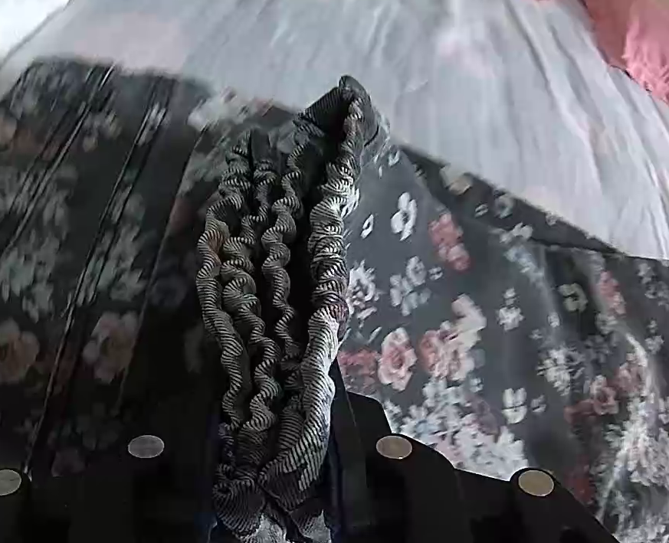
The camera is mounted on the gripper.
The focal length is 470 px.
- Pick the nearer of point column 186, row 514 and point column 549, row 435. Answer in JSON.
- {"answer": "point column 186, row 514"}
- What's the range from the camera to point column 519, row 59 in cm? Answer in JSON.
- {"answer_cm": 43.1}
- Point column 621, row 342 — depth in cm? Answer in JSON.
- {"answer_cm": 24.1}
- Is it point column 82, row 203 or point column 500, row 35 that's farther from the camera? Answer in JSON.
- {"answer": "point column 500, row 35"}
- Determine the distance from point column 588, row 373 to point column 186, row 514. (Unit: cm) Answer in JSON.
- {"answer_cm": 22.7}
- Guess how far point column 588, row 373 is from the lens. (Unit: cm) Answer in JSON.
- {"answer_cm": 22.5}
